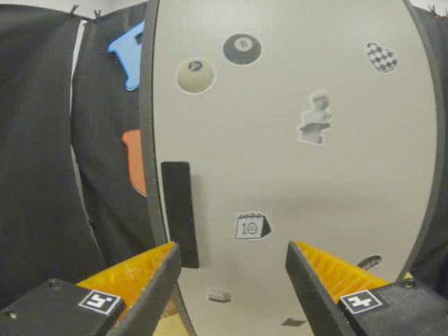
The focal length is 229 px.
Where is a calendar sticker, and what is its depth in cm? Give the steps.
Location: (252, 225)
Opposite edges: (235, 225), (270, 225)
Size in pixels = 270 - 235 = 35 px
Physical size ~ 4.2 cm
Distance from the camera = focal length * physical size / size in pixels = 229 * 4.2 / 35 = 27.5 cm
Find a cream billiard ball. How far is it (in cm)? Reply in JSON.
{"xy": [195, 74], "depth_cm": 24.1}
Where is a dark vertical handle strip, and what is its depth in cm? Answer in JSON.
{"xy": [179, 214], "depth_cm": 26.3}
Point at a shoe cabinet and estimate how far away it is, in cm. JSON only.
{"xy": [291, 147], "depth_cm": 24.1}
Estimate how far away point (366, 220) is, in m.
0.244
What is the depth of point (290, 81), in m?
0.227
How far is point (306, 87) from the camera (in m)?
0.225
